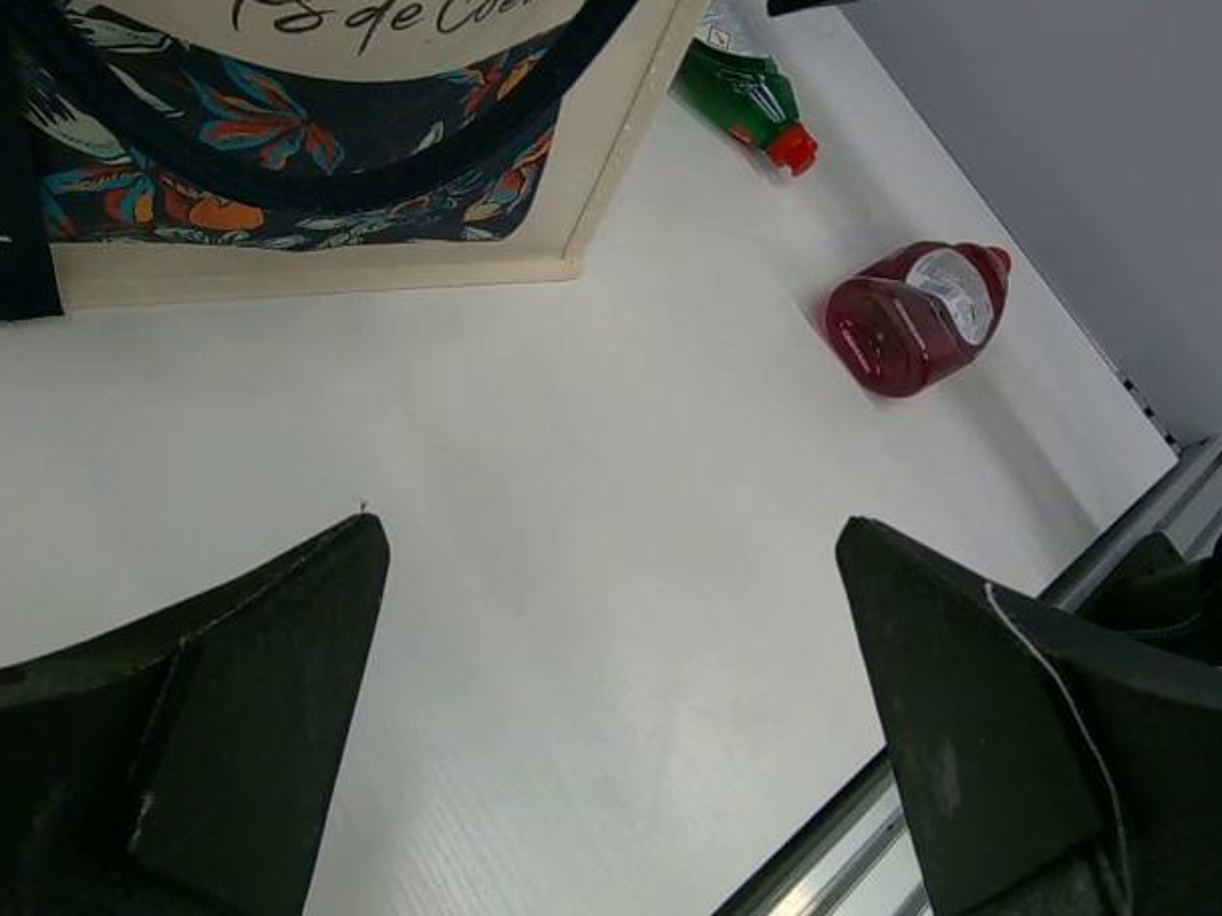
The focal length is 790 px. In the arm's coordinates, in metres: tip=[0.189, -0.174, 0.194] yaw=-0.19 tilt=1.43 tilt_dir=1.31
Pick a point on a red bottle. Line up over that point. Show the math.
Red bottle: at (917, 317)
Spot straight below the gripper: (400, 722)
Gap right in the image ≈ 0.258 m
Gap up in the image ≈ 0.252 m
Image right, in the arm's axes = (cos(yaw), sin(yaw)) = (cos(-0.19), sin(-0.19)) = (0.982, -0.189)
Image up, in the arm's axes = (-sin(yaw), cos(yaw)) = (0.189, 0.982)
Move = gap right * image right + gap up * image up = 0.258 * (0.982, -0.189) + 0.252 * (0.189, 0.982) = (0.301, 0.199) m
Goal = tip + move = (0.189, -0.174) + (0.301, 0.199) = (0.490, 0.025) m
Distance to move = sqrt(0.301^2 + 0.199^2) = 0.361 m
Already lined up (within 0.02 m)? 0.361 >= 0.02, so no
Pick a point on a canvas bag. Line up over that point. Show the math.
Canvas bag: at (178, 55)
Spot straight below the gripper: (400, 722)
Gap right in the image ≈ -0.113 m
Gap up in the image ≈ 0.133 m
Image right, in the arm's axes = (cos(yaw), sin(yaw)) = (cos(-0.19), sin(-0.19)) = (0.982, -0.189)
Image up, in the arm's axes = (-sin(yaw), cos(yaw)) = (0.189, 0.982)
Move = gap right * image right + gap up * image up = -0.113 * (0.982, -0.189) + 0.133 * (0.189, 0.982) = (-0.086, 0.152) m
Goal = tip + move = (0.189, -0.174) + (-0.086, 0.152) = (0.103, -0.022) m
Distance to move = sqrt((-0.086)^2 + 0.152^2) = 0.175 m
Already lined up (within 0.02 m)? 0.175 >= 0.02, so no
